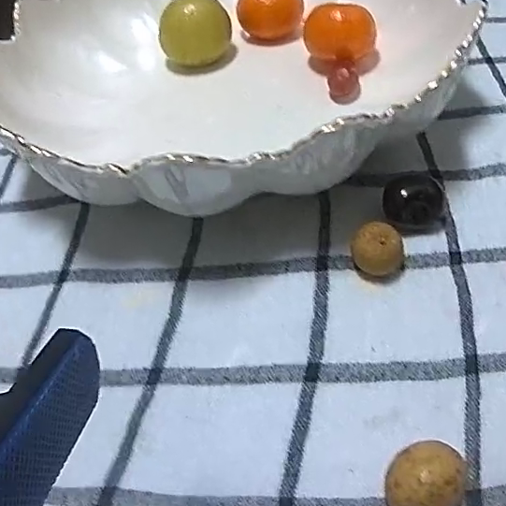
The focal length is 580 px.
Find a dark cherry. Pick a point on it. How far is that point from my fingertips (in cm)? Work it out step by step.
Where the fingertips would meet: pixel (322, 323), depth ~ 13.1 cm
Dark cherry: pixel (413, 202), depth ~ 25.0 cm
Ahead = object depth - fingertip depth = 25.0 - 13.1 = 11.9 cm
Right of the fingertips ~ 4.0 cm
Down from the fingertips ~ -2.2 cm
Straight-line distance = sqrt(ahead**2 + right**2 + down**2) = sqrt(11.9**2 + 4.0**2 + (-2.2)**2) = 12.7 cm
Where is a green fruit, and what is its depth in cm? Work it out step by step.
Position in the image: (196, 28)
Edge pixels: (159, 41), (231, 23)
Apparent span = sqrt((231 - 159)**2 + (41 - 23)**2) = 74 px
Physical span ~ 4.7 cm
Depth = focal length * physical span / apparent span = 580 * 4.7 / 74 = 36.8 cm
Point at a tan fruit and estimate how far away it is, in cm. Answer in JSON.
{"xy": [425, 482], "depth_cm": 15.2}
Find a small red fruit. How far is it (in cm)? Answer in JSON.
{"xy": [343, 80], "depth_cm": 31.9}
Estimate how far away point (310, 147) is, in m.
0.211
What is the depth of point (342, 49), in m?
0.331
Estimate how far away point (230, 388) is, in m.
0.205
